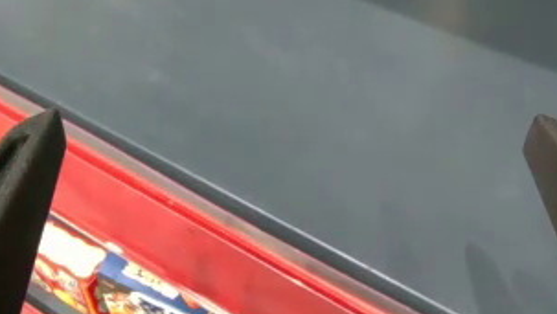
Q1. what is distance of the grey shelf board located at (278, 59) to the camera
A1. 11.5 in

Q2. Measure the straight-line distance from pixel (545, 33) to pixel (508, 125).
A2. 2.9 in

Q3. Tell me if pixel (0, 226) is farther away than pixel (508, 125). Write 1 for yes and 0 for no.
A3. 0

